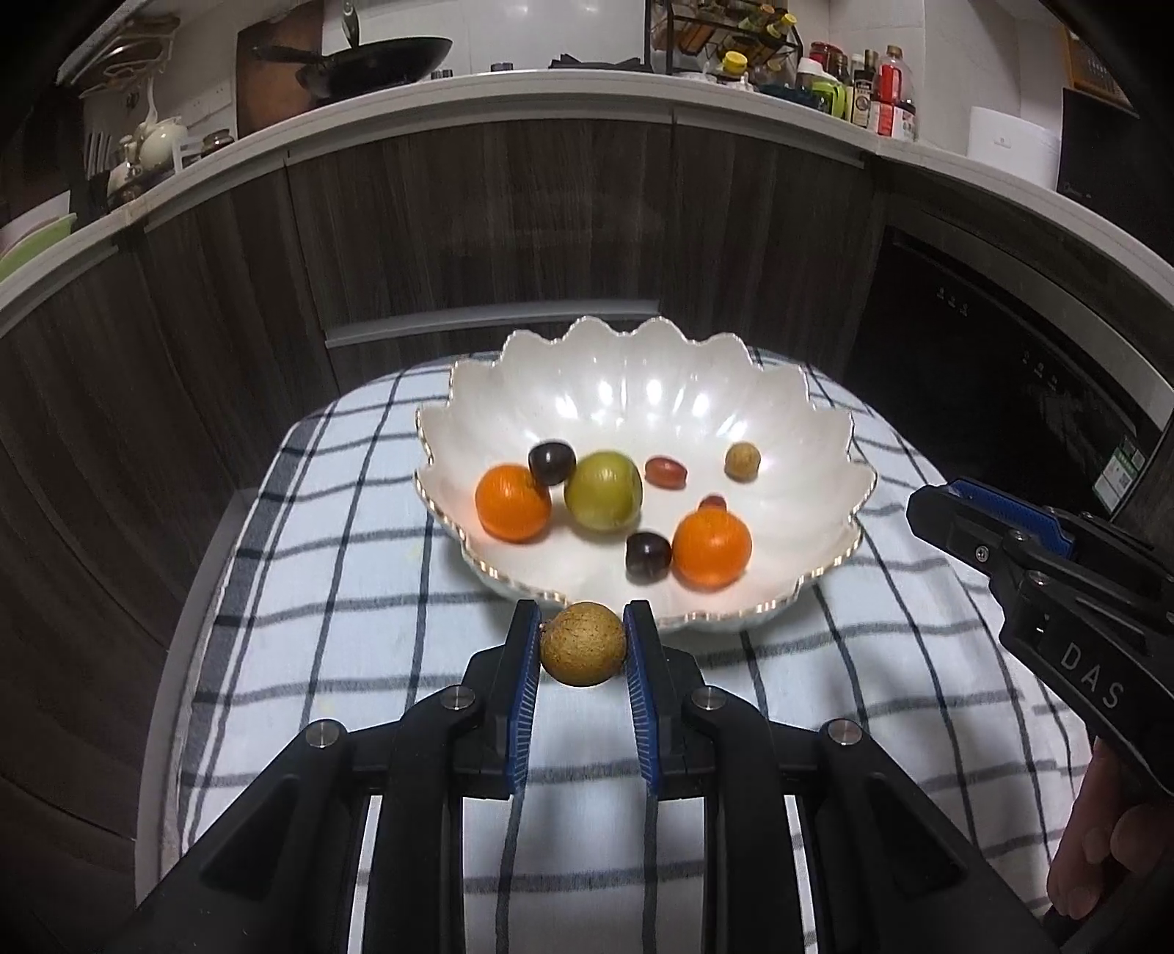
Query: If a point cloud filter discards everything beyond a cutoff distance, which of the small tan round fruit at 580,647 or the green fruit at 605,492 could survive while the other is cut?
a) the green fruit b) the small tan round fruit
Result: b
Query: If a grayscale depth render shows close things white and distant things black, which would be blacker, the green fruit at 605,492 or the small tan round fruit at 580,647?
a) the green fruit b) the small tan round fruit
Result: a
